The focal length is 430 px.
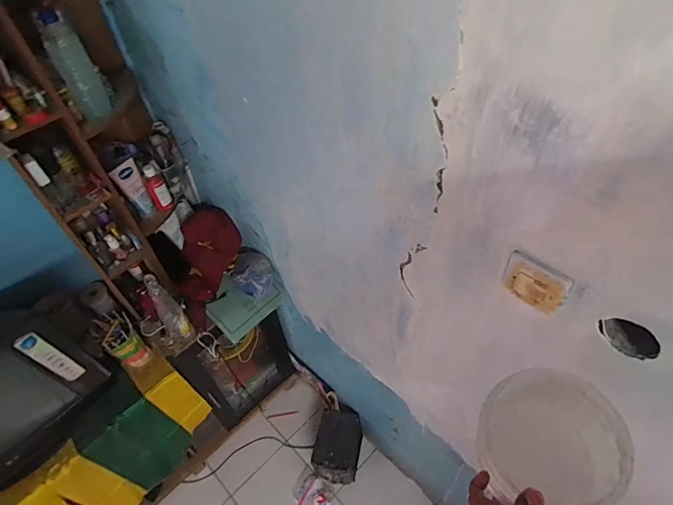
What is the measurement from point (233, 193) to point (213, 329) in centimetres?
42.3

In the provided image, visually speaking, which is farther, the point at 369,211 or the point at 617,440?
the point at 369,211

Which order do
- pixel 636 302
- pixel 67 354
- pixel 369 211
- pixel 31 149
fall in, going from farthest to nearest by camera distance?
pixel 67 354 > pixel 31 149 > pixel 369 211 > pixel 636 302

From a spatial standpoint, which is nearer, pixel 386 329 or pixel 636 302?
pixel 636 302

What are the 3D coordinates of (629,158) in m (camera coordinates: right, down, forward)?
(0.279, -0.089, 0.408)

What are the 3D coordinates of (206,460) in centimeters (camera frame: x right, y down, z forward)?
(-52.1, 83.4, 172.5)

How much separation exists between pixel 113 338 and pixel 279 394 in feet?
2.83

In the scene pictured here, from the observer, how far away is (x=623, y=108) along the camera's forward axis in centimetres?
38.6

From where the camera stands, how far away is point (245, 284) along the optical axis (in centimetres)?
130.9

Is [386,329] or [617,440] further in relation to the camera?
[386,329]

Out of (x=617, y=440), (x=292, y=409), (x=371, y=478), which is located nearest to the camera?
(x=617, y=440)

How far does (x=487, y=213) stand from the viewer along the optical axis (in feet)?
1.88

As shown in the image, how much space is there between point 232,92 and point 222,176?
0.35 meters

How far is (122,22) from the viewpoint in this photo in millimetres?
1078

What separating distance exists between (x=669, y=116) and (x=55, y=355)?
1.24 metres

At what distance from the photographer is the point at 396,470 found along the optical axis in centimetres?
169.0

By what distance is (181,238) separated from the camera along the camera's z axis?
1.45 meters

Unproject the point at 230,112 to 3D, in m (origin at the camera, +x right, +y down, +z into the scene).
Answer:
(-0.232, -0.308, 0.944)

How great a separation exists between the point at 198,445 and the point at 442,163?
1.50m

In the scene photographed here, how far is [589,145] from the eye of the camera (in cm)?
42.5

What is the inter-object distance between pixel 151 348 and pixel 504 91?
4.103ft

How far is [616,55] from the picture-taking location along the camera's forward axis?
0.37m

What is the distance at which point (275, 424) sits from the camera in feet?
6.14
